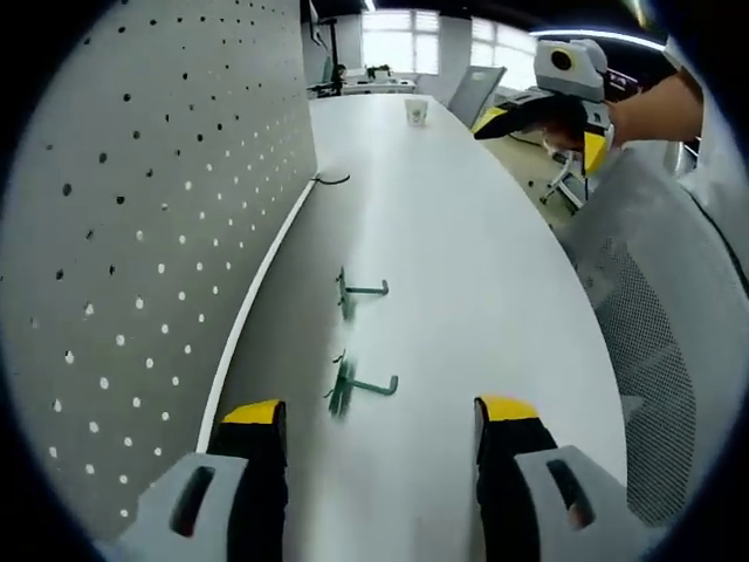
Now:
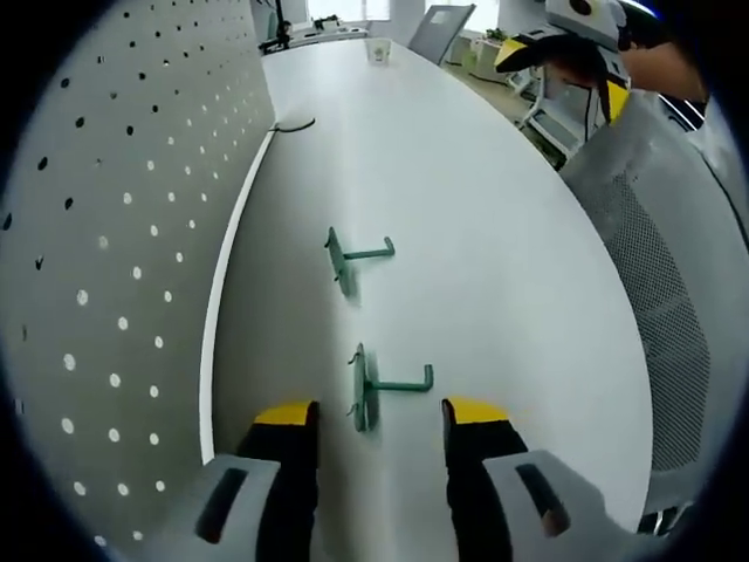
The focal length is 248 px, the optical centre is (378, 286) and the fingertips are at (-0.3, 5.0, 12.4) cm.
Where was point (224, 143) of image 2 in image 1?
[257, 177]
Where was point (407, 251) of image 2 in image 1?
[399, 291]
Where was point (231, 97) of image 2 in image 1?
[269, 136]
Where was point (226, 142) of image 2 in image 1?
[259, 176]
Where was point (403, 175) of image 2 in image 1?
[412, 231]
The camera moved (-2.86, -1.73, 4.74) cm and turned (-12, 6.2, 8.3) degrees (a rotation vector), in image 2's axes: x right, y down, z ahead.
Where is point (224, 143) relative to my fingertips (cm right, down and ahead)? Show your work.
Match in image 1: (257, 177)
Lens distortion: too large to triangulate
Depth by eye ~ 15.0 cm
Right of the camera ~ -12.8 cm
Down from the camera ~ -11.9 cm
From the fingertips = (right, down, depth) - fingertips = (-12.8, -11.9, 15.0) - (-0.3, 5.0, 12.4) = (-12.5, -16.9, 2.6) cm
Is that point where the fingertips would close? no
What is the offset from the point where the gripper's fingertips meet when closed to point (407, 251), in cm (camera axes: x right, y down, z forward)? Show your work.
Match in image 1: (399, 291)
Lens distortion: small
With the camera's turn undone = (399, 291) rotated by (12, -6.2, -8.3) degrees = (369, 237)
Disparity in x = 369 - 407 = -38 px
Pixels from centre = 369 - 378 = -9 px
Depth = (focal length * move right - pixels from centre * move ahead) / disparity = (248 * (-2.86) - (-9) * 4.74) / (-38) = (-709.28 - (-42.66)) / (-38) = -666.62 / (-38) = 17.5 cm
Right of the camera = (x - centre x) * depth / focal length = (407 - 378) * 17.5 / 248 = 2.0 cm
Down from the camera = (y - centre y) * depth / focal length = (251 - 286) * 17.5 / 248 = -2.5 cm
From the fingertips = (right, down, depth) - fingertips = (2.0, -2.5, 17.5) - (-0.3, 5.0, 12.4) = (2.3, -7.5, 5.1) cm
Is that point where the fingertips would close? no
